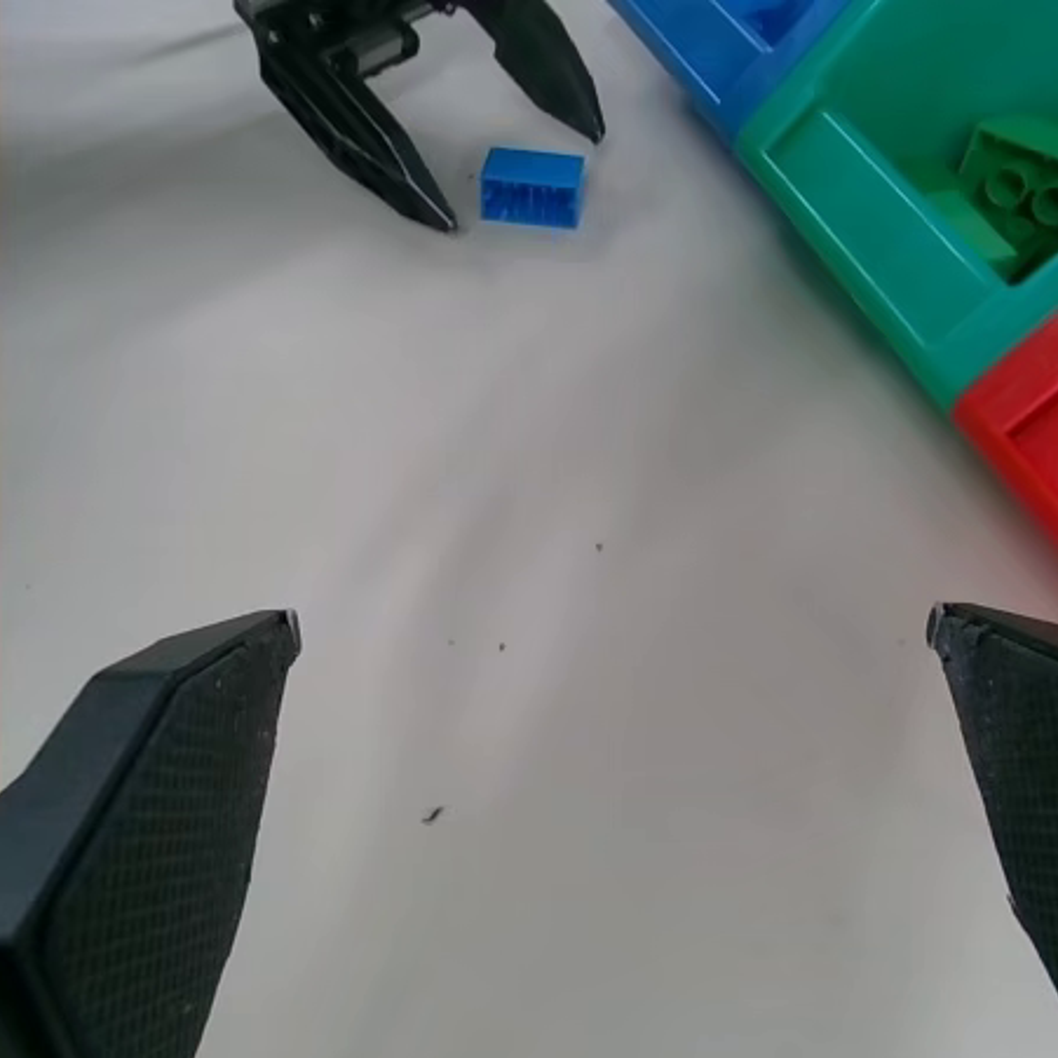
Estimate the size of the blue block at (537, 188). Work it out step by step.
Actual span ≈ 3.2 cm
Opposite edges: (481, 183), (581, 192)
Span in pixels = √((581 − 481)² + (192 − 183)²) = 100 px
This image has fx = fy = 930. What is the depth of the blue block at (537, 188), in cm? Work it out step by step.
Depth = focal length × actual span ÷ span in pixels = 930 × 3.2 ÷ 100 = 29.8 cm
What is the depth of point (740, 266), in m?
0.296
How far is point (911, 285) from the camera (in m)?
0.227
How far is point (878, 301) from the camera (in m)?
0.231
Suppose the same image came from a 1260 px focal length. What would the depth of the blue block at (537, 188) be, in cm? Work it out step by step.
Depth = focal length × actual span ÷ span in pixels = 1260 × 3.2 ÷ 100 = 40.3 cm
